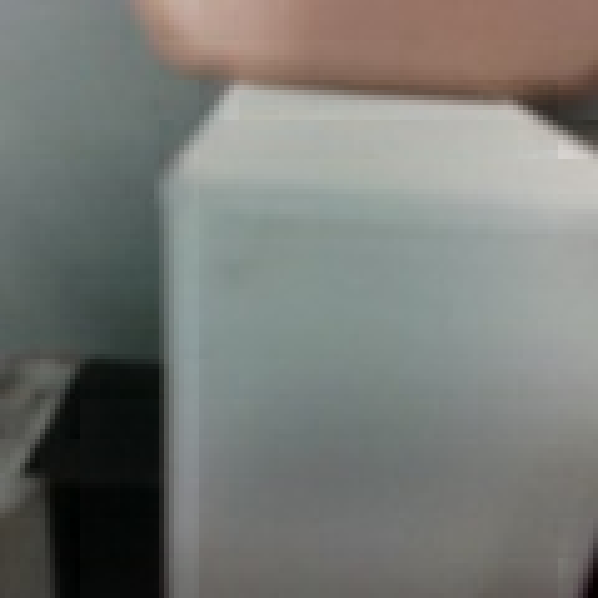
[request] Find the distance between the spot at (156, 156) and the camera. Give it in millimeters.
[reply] Looks like 88 mm.
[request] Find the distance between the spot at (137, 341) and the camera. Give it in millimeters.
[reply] Looks like 94 mm.
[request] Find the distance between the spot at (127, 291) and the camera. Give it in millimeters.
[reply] Looks like 92 mm.
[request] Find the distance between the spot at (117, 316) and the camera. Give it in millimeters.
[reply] Looks like 93 mm.
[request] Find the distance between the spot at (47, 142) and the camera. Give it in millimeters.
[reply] Looks like 86 mm.
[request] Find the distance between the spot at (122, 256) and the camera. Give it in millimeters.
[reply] Looks like 91 mm.
